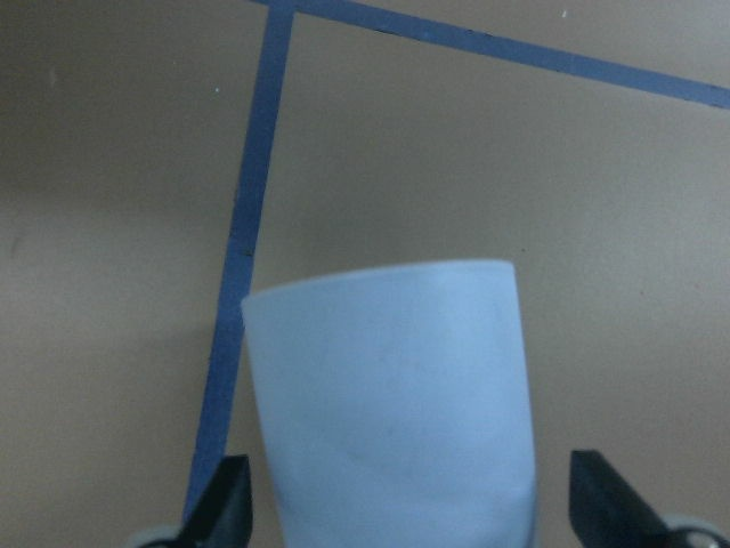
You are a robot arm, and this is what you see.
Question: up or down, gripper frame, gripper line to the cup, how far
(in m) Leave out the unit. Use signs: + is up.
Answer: 0.039

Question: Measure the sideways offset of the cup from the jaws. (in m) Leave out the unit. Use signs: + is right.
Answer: -0.007

